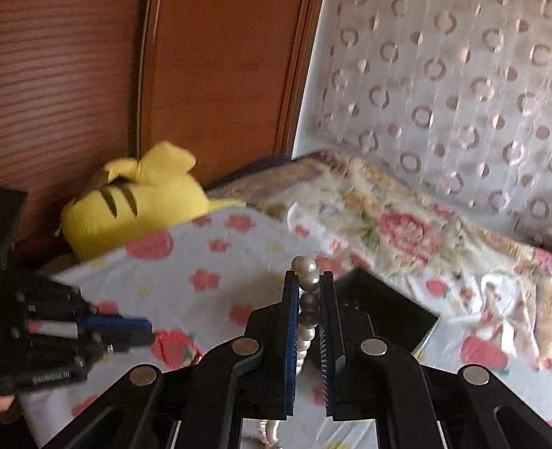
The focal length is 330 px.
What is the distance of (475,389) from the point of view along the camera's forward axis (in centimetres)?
6.0

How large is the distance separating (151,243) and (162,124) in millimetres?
593

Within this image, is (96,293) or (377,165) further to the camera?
(377,165)

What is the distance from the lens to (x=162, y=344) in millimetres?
348

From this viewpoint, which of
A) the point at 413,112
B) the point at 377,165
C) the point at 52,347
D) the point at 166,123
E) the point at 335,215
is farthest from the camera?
the point at 377,165

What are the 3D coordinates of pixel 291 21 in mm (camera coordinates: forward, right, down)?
(1156, 48, -818)

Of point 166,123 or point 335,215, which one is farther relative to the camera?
point 335,215

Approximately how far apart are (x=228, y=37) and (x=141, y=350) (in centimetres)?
100.0

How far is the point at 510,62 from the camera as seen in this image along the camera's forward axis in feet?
4.547

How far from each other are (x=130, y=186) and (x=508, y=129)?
197.1 centimetres

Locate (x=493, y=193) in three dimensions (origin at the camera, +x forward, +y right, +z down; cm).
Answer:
(175.0, 137.0, -17.4)

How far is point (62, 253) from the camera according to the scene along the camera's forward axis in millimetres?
748

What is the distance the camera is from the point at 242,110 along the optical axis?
121.3 cm

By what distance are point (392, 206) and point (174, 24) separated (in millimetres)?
1054

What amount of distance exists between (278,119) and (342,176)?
382 millimetres

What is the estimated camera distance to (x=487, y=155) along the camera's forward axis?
169.9 cm

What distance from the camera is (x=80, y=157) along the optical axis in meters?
0.815

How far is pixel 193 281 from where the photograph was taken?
44.2 centimetres

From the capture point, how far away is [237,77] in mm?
1107

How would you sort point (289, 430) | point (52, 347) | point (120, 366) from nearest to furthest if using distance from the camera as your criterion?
point (52, 347)
point (289, 430)
point (120, 366)

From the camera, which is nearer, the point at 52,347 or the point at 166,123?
the point at 52,347

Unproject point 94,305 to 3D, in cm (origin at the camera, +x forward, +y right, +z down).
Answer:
(23.8, -15.1, 6.9)

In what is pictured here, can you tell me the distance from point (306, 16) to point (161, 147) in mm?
913
